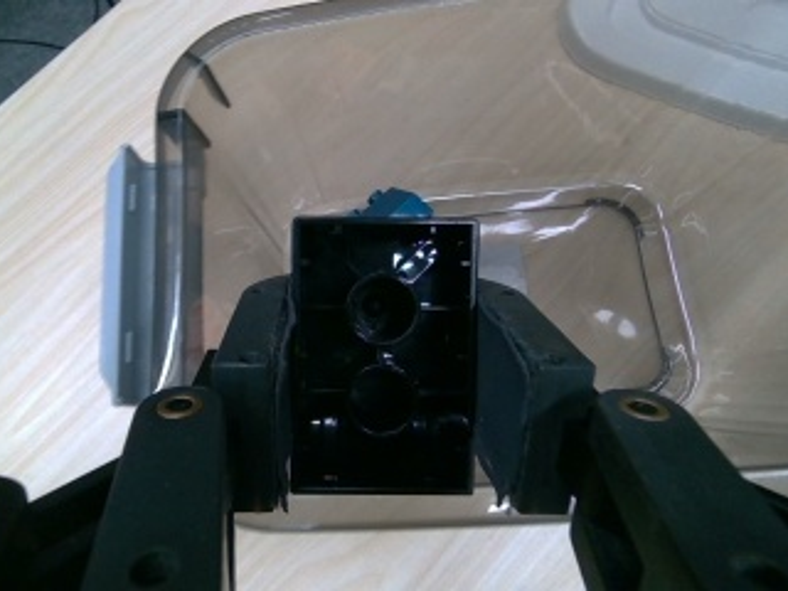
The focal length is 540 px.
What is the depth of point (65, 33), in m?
1.168
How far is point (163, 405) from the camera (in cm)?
7.2
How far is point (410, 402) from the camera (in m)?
0.093
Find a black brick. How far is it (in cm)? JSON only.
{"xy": [382, 331], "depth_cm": 9.4}
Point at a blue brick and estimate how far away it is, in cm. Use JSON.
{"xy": [390, 200], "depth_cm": 26.7}
